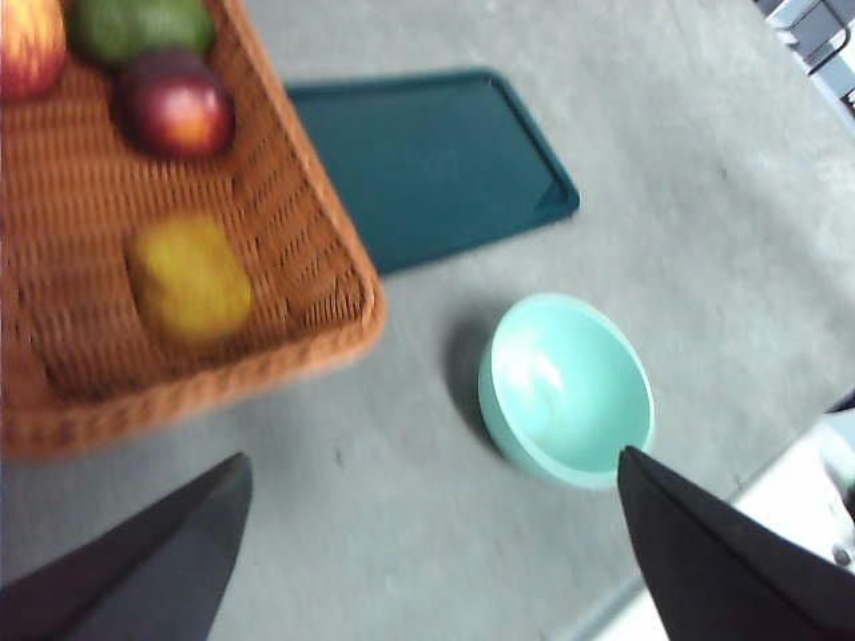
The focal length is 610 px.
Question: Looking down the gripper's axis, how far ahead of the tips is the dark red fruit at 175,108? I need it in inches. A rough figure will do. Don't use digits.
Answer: Ten inches.

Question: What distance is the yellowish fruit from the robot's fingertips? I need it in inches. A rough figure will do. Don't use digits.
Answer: Nine inches.

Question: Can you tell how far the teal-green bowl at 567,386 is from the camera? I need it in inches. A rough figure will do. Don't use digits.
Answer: Eighteen inches.

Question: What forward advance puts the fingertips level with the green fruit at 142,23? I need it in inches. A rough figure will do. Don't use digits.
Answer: Eleven inches.

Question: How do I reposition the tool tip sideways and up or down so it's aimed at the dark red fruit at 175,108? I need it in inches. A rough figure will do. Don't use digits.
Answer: Left: six inches / up: two inches.

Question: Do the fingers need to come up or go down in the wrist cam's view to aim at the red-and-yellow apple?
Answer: Up.

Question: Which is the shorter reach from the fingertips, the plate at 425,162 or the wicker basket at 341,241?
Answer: The wicker basket.

